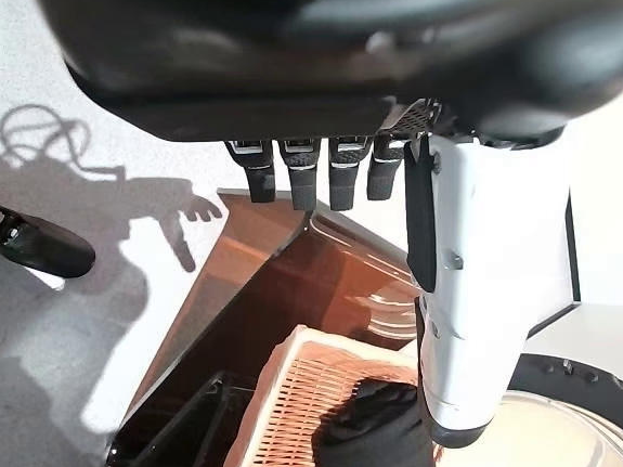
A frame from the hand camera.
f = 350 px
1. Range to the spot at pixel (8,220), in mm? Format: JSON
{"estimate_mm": 424}
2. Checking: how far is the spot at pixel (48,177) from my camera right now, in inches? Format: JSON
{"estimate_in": 19.6}
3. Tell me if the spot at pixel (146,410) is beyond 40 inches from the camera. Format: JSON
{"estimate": false}
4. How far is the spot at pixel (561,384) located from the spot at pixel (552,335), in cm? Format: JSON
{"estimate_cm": 96.5}
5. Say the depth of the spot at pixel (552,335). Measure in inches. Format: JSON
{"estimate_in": 48.0}
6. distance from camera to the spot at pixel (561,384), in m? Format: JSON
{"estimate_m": 0.435}
